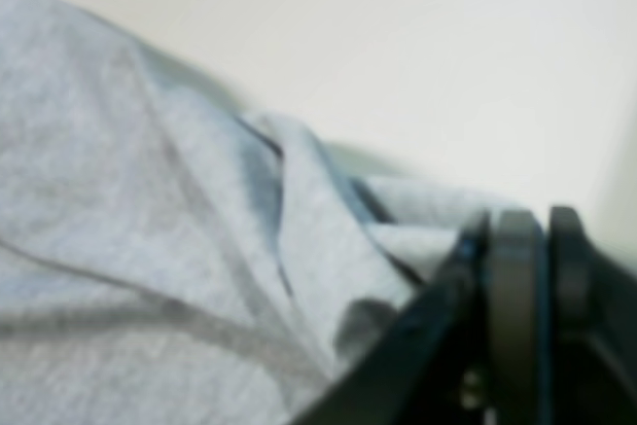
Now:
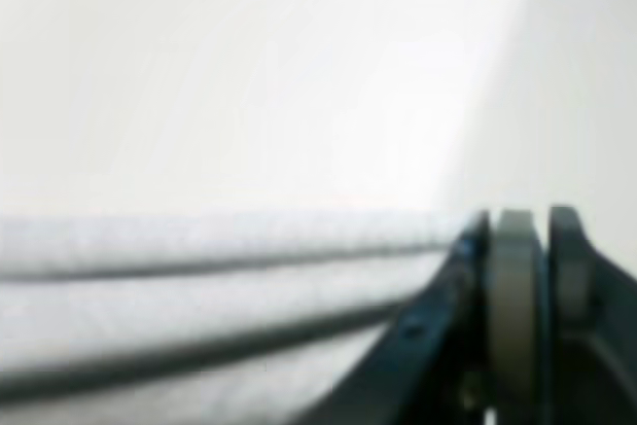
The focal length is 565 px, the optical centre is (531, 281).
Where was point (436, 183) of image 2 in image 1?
[614, 133]
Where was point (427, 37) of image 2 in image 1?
out of view
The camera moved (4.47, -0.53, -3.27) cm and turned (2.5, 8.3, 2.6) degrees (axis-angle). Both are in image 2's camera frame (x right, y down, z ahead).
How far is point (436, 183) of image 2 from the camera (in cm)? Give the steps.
Match in image 1: (614, 133)
Lens distortion: small
Corrected for the turn = (614, 133) rotated by (-2.5, -8.3, -2.6) degrees = (525, 159)
Parallax in x = 525 - 436 = 89 px
Pixels from centre = 525 - 531 = -6 px
Depth = (focal length × move right - pixels from centre × move ahead) / parallax = (565 × 4.47 - (-6) × (-3.27)) / 89 = (2525.55 - 19.62) / 89 = 2505.93 / 89 = 28.2 cm
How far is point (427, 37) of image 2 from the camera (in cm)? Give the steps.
Match in image 1: out of view, so can't triangulate
Estimated depth ≈ 30.6 cm
